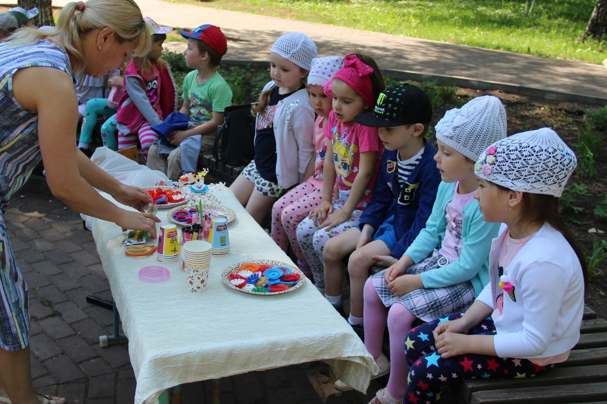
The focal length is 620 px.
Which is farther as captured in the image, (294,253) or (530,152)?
(294,253)

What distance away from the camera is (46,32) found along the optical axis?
2.36 meters

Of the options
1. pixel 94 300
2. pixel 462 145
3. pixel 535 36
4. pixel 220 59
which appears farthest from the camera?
pixel 535 36

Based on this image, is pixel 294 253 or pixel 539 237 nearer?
pixel 539 237

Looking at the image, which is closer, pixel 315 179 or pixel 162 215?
pixel 162 215

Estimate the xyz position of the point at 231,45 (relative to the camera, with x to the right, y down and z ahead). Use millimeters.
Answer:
(-1151, -2500, 9785)

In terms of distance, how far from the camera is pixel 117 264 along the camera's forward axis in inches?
101

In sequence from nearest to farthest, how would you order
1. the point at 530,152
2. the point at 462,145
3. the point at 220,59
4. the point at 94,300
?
the point at 530,152 → the point at 462,145 → the point at 94,300 → the point at 220,59

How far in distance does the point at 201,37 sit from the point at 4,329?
2.82 m

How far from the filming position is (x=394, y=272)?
2.88m

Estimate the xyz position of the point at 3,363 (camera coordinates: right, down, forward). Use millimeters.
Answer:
(-1244, 673, 2544)

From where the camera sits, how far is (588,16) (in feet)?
43.5

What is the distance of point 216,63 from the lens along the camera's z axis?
480 centimetres

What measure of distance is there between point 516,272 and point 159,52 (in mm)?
3848

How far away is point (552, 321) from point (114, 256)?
174 cm

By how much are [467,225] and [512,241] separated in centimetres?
39

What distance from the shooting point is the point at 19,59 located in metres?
2.20

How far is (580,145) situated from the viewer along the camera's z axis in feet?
15.8

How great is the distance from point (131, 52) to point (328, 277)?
5.30 ft

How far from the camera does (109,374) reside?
3.17 meters

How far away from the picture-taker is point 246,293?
2373mm

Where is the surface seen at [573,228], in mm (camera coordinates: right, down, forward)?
(1735, 167, 4075)

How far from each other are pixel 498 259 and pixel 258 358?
3.26 ft
